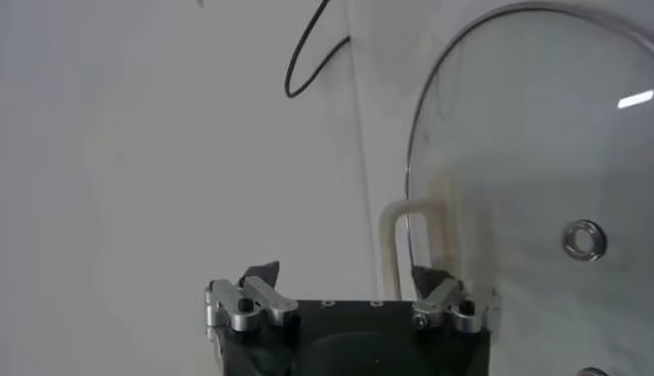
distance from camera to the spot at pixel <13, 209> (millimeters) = 511
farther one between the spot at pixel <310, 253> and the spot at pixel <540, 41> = spot at pixel <310, 253>
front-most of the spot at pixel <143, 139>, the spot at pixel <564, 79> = spot at pixel <564, 79>
